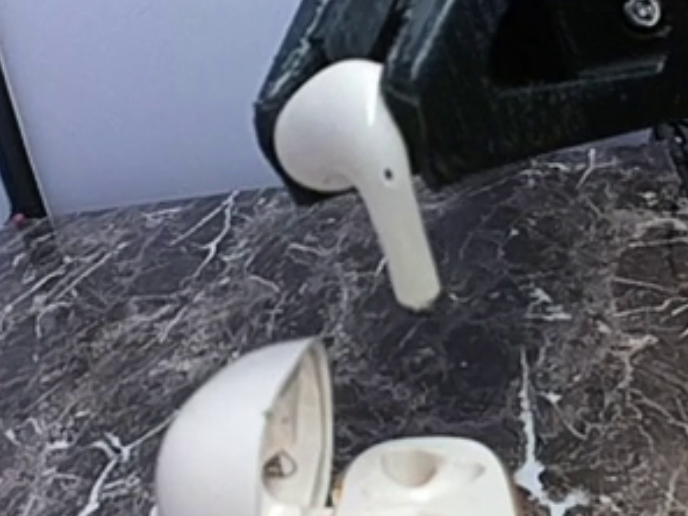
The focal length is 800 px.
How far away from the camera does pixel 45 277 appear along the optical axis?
2.261ft

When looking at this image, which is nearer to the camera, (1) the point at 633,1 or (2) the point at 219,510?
(2) the point at 219,510

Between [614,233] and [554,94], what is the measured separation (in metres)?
0.443

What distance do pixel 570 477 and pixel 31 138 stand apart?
0.791m

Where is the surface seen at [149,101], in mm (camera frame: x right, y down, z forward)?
(-215, -170, 850)

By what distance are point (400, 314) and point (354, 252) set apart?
0.371ft

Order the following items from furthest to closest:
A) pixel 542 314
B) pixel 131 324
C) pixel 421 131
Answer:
pixel 131 324
pixel 542 314
pixel 421 131

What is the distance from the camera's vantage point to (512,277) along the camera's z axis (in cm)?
50.4

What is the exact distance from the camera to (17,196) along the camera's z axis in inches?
36.41

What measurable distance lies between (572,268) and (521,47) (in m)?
0.376

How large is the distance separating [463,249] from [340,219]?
13.5cm

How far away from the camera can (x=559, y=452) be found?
1.137 feet

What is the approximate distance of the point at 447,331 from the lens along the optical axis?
0.464 m

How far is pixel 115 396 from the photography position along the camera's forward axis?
0.478 meters

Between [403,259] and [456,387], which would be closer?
[403,259]

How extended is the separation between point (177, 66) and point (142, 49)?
0.147 feet

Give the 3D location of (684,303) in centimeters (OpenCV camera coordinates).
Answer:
(19.3, 2.7, 42.6)

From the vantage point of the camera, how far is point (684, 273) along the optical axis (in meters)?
0.457

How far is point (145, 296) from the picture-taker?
1.986 feet

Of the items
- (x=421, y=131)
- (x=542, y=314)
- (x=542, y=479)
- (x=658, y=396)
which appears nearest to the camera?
(x=421, y=131)

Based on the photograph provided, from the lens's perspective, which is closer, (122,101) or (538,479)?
(538,479)

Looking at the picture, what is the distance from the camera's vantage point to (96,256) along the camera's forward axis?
0.708 meters

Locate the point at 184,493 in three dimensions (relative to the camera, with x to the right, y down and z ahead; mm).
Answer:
(-15, 22, 73)
